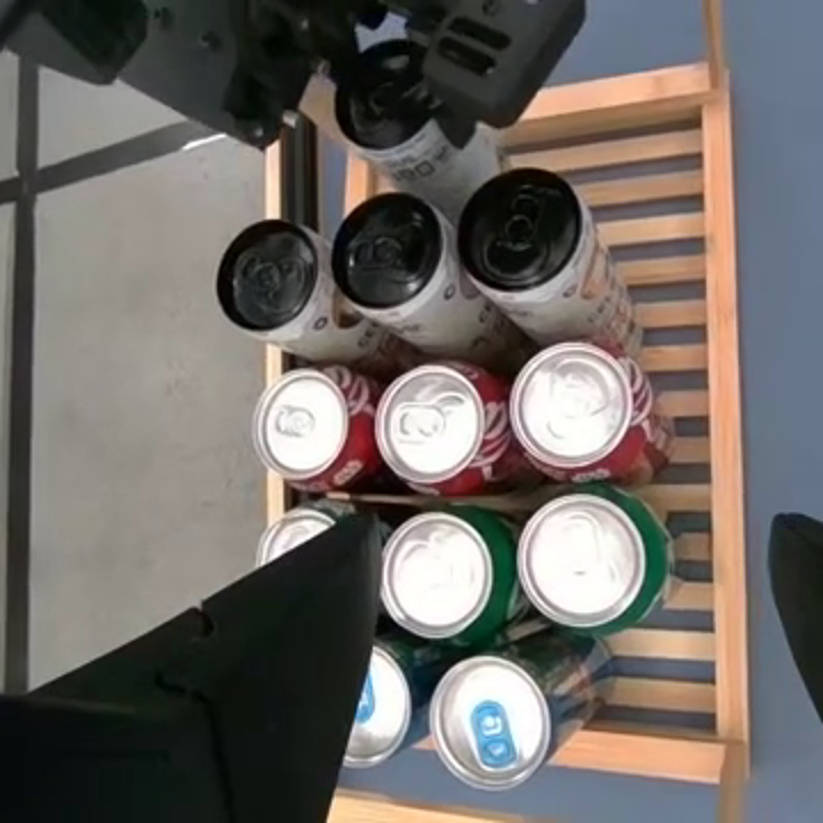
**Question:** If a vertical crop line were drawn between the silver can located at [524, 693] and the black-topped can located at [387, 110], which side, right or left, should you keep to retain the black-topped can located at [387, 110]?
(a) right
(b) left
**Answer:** b

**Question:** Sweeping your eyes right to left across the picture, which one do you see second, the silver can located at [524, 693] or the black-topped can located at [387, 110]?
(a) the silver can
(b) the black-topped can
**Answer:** b

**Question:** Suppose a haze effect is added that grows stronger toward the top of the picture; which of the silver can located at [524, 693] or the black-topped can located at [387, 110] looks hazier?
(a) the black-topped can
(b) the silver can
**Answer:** a

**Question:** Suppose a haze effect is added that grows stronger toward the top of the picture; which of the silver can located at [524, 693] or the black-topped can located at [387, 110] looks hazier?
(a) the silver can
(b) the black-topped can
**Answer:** b

